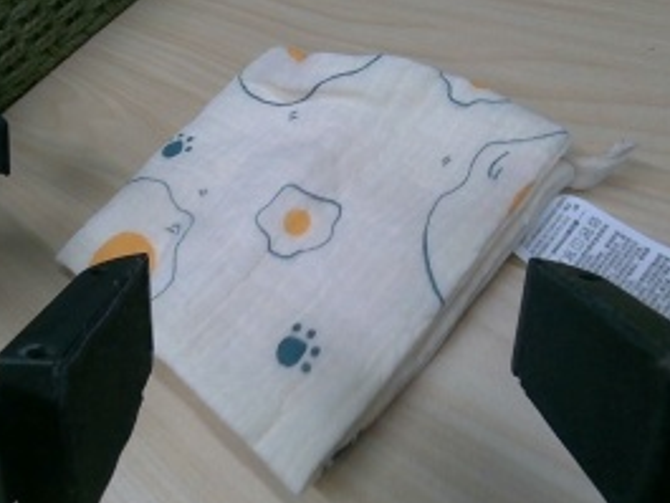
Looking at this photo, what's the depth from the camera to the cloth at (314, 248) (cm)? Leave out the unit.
19.3

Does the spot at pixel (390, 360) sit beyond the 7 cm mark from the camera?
Yep.

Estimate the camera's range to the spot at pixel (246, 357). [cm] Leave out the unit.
17.6

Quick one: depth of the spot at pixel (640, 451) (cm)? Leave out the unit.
7.3

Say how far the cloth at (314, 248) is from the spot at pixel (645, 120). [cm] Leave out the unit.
12.9

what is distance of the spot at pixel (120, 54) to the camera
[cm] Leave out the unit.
31.8

